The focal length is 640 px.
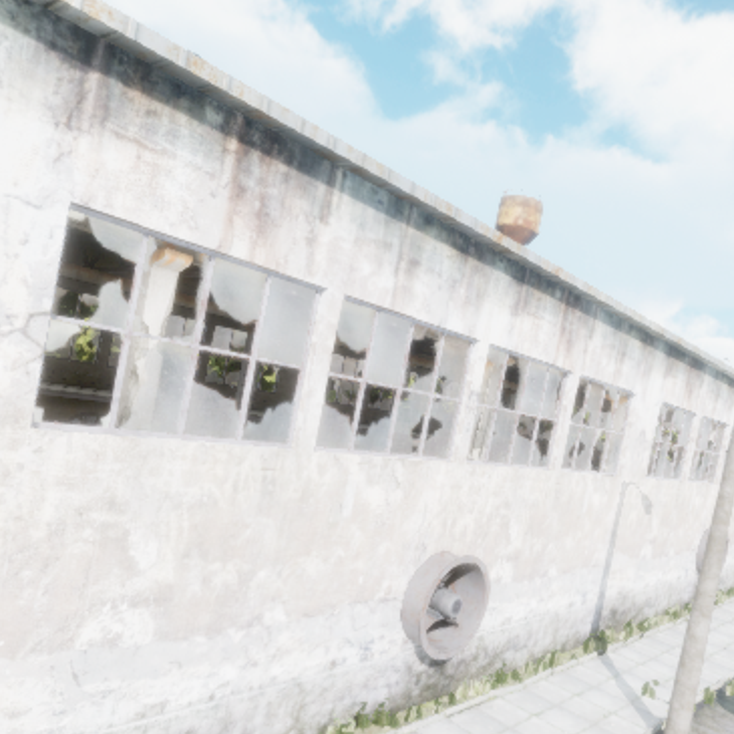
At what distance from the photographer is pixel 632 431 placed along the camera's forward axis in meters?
18.9

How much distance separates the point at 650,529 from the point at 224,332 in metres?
29.1

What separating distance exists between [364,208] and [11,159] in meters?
4.96

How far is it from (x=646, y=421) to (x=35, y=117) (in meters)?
17.6

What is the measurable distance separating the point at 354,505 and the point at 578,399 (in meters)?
32.2

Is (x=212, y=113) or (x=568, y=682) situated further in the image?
(x=568, y=682)

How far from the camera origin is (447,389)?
157ft

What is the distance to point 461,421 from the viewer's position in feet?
43.9

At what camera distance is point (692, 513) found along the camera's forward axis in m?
23.7

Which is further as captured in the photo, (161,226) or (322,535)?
(322,535)

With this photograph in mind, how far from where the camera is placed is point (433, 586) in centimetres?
1225

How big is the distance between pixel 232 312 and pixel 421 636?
17.7 m

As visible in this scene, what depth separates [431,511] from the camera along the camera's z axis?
12957 millimetres

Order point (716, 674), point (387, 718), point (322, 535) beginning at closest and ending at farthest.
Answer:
point (322, 535) < point (387, 718) < point (716, 674)

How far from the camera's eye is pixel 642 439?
19.5 meters

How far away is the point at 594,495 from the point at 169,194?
45.8 ft

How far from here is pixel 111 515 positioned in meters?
8.78

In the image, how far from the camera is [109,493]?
28.7ft

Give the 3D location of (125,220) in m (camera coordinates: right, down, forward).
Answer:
(-2.83, -1.72, 8.59)

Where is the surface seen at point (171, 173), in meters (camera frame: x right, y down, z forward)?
(-2.36, -2.38, 8.90)

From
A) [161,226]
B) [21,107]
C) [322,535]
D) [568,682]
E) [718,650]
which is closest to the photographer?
[21,107]

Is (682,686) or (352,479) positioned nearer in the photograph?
(352,479)

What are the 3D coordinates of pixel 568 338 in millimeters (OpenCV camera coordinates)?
(5114, -678, 15717)
